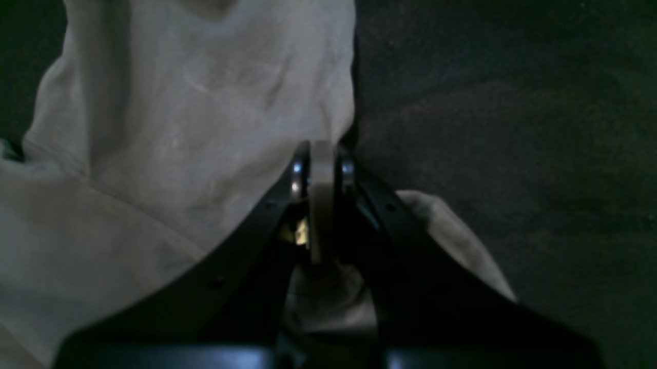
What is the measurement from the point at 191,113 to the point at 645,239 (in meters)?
0.21

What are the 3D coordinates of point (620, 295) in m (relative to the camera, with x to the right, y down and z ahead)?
(0.130, 0.049, 0.123)

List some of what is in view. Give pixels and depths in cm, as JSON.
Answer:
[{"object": "T-shirt", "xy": [170, 132], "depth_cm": 13.1}]

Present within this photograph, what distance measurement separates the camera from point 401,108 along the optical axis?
0.13m

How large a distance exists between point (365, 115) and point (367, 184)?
0.171 feet

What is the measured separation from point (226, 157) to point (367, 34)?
0.09 m

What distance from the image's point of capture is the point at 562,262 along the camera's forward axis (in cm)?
12.5

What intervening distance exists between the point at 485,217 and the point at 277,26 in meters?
0.13

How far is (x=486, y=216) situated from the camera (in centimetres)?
12.8

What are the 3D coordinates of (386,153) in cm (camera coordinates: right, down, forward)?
(2.7, -1.5, 13.2)

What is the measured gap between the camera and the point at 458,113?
13.0 centimetres

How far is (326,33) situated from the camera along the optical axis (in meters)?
0.12

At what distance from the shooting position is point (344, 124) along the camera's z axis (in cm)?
11.5

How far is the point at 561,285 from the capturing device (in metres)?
0.12

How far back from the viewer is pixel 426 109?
0.13 metres
